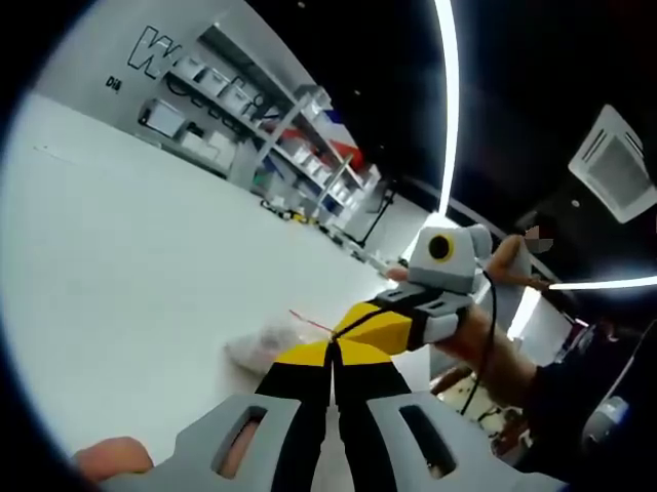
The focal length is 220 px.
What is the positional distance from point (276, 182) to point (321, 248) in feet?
5.708

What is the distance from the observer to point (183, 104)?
1455mm

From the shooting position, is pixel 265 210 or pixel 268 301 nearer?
pixel 268 301

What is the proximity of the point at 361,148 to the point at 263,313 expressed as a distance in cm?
462.6

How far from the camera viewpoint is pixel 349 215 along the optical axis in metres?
4.804

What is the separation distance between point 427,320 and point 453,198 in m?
5.434

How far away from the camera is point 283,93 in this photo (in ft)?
6.208

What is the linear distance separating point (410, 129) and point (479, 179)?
1618 mm

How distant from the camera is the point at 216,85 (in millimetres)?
1371

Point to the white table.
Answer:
(123, 257)

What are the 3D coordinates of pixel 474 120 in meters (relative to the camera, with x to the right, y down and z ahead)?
(1.919, -1.711, 2.092)

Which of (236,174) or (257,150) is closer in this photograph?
(236,174)

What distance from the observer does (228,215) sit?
53.5 centimetres

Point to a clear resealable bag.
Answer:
[260,346]

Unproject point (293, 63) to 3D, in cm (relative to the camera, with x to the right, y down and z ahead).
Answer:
(-55.3, -257.2, 218.4)

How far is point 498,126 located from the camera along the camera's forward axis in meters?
1.876

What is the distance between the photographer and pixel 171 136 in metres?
1.444

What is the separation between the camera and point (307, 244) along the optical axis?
0.886 metres

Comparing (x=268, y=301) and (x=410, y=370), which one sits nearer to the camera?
(x=268, y=301)
